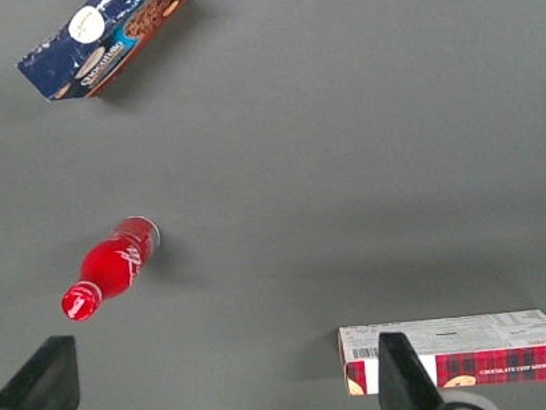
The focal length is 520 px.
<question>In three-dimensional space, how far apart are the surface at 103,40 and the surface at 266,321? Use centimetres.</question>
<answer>36.7</answer>
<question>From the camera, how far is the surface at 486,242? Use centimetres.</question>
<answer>60.3</answer>
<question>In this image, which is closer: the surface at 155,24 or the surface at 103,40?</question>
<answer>surface at 103,40</answer>
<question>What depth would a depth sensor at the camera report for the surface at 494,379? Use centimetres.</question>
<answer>55.4</answer>
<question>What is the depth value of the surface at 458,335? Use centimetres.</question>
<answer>58.6</answer>
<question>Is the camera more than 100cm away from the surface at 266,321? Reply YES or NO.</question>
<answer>NO.</answer>
